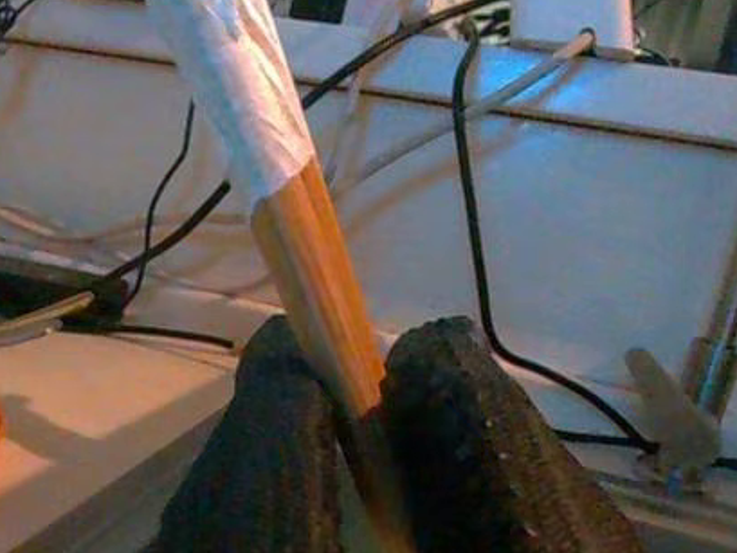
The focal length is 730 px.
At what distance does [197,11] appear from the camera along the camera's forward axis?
0.273 feet

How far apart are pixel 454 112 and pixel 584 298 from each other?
15.6cm

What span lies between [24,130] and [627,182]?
44.6cm

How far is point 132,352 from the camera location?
0.491 m

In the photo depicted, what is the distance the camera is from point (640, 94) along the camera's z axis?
44.5cm

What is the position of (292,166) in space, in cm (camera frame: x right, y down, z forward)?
(-0.9, -1.3, 8.5)

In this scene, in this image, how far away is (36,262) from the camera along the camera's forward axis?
0.565 meters

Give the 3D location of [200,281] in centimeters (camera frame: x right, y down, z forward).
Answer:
(-12.9, 0.4, 55.2)

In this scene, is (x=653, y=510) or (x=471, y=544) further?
(x=653, y=510)

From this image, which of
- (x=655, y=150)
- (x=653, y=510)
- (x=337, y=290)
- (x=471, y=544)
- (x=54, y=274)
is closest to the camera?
(x=471, y=544)

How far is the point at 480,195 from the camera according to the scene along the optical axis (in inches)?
19.35

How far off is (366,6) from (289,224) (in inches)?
19.56

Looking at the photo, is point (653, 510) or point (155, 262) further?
point (155, 262)

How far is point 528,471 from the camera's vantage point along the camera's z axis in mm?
66

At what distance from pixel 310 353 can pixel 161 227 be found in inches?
18.63

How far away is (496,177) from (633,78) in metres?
0.098

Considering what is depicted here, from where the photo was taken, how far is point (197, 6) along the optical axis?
83mm

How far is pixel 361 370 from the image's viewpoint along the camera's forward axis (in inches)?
3.38

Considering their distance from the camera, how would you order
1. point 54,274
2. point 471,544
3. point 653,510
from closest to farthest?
point 471,544
point 653,510
point 54,274

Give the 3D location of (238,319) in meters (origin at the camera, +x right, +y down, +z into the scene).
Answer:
(-0.097, 0.032, 0.536)

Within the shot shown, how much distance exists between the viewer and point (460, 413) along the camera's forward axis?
74 millimetres

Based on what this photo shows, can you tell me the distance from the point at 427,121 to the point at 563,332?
6.48 inches

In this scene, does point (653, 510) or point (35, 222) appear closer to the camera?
point (653, 510)
